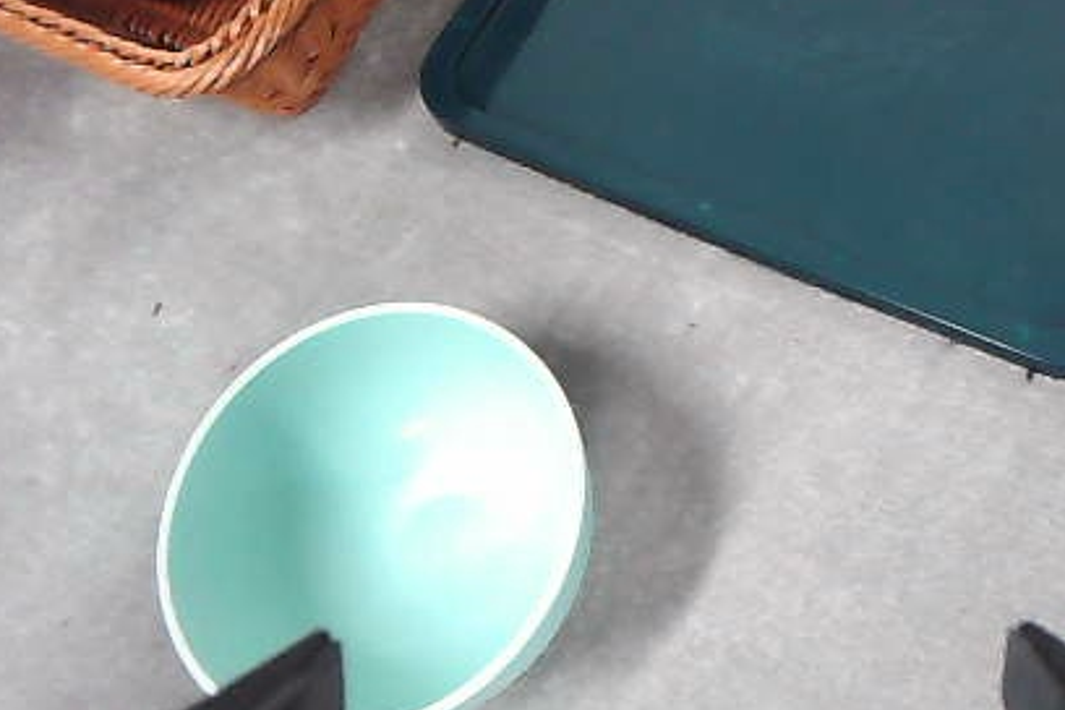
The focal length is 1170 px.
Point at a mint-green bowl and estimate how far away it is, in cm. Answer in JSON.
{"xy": [382, 489], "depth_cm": 37.8}
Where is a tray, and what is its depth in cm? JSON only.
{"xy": [951, 87], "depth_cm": 38.2}
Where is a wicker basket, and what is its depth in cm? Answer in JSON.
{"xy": [267, 40], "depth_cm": 38.6}
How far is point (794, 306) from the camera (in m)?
0.370
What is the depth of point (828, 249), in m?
0.368
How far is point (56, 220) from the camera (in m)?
0.459
